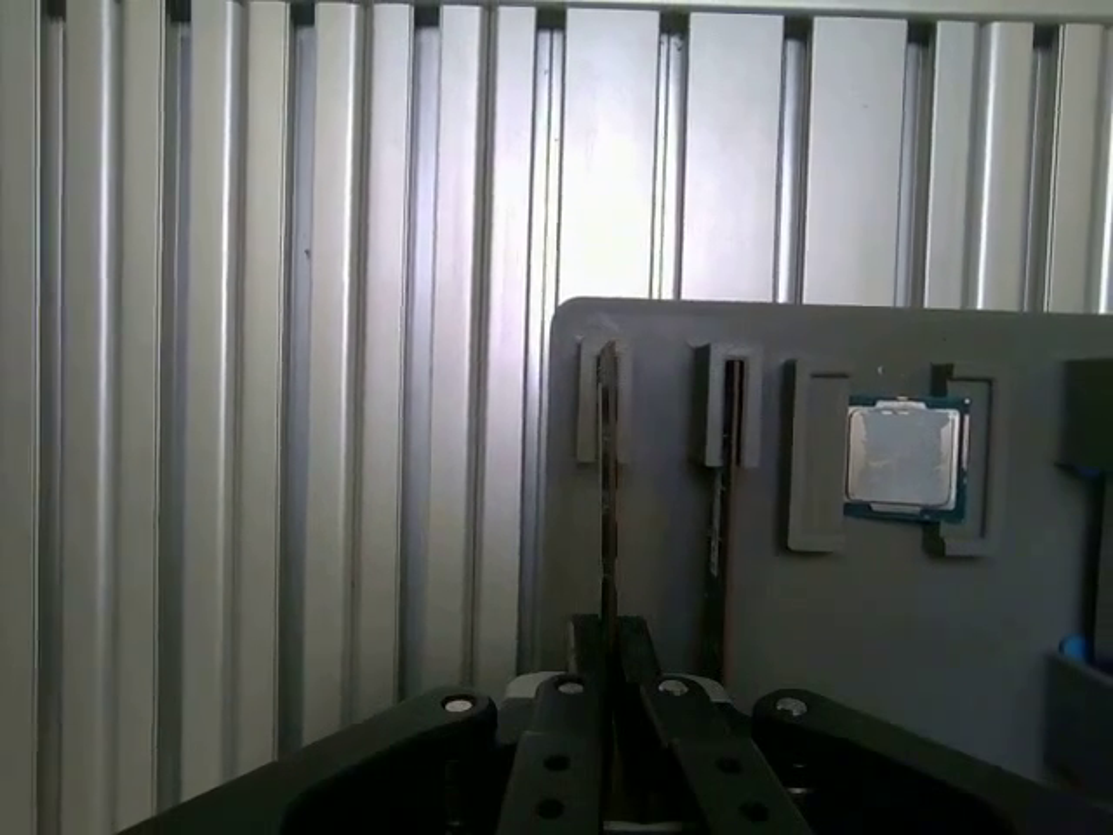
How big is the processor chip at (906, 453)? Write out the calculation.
Real size ≈ 3.5 cm
Edges: (905, 517), (908, 398)
Size in the image = √((908 − 905)² + (517 − 398)²) = 119 px
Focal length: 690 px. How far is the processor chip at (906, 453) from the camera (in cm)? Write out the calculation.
Depth = focal length × real size / size in the image = 690 × 3.5 / 119 = 20.3 cm
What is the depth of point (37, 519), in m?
0.221
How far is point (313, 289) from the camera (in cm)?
21.8
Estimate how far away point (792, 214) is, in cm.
21.6
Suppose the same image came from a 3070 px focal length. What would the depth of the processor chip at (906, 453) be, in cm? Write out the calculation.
Depth = focal length × real size / size in the image = 3070 × 3.5 / 119 = 90.3 cm
